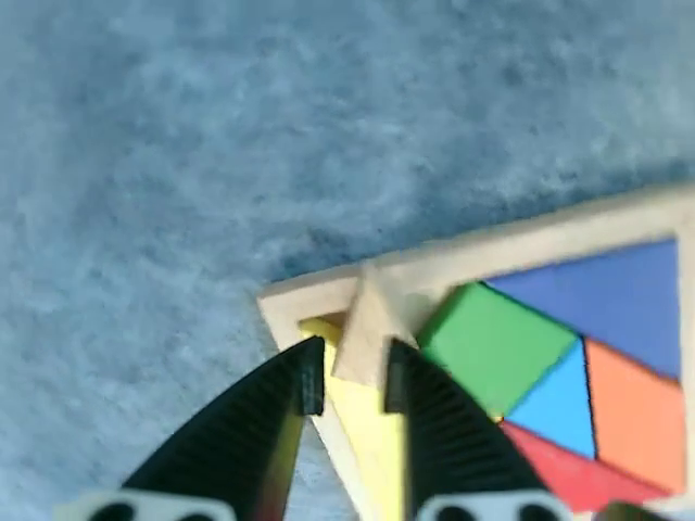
Question: What's the distance from my viewpoint to the small pale wooden triangle located at column 363, row 319 (millimetres)?
Answer: From the lens, the small pale wooden triangle located at column 363, row 319 is about 137 mm away.

Question: Quick one: depth of the green square located at column 493, row 343 (millimetres)?
Answer: The camera sees the green square located at column 493, row 343 at a depth of 139 mm.

Question: Check: the dark blue triangle located at column 607, row 299 nearer than 50 mm to camera? Write 1 for yes and 0 for no.
Answer: 0

Question: depth of the light blue triangle located at column 554, row 396
I need it in millimetres.
Answer: The estimated depth of the light blue triangle located at column 554, row 396 from the camera is 146 mm.

Question: Identify whichever of pixel column 92, row 330 and the square wooden tray located at column 521, row 245 lies farther from the camera.
Answer: Of the two, pixel column 92, row 330 and the square wooden tray located at column 521, row 245, the farther is pixel column 92, row 330.

Question: Of pixel column 441, row 417 and pixel column 546, row 447, which is a longer way from the camera?
Answer: Comparing pixel column 441, row 417 with pixel column 546, row 447, the object at greater depth is pixel column 546, row 447.

Question: Let me know the depth of pixel column 16, row 460. I need it in millimetres.
Answer: Pixel column 16, row 460 appears at a camera distance of 187 mm.

Question: is pixel column 203, row 193 closer than 200 mm to the camera
Write 1 for yes and 0 for no.
Answer: 1

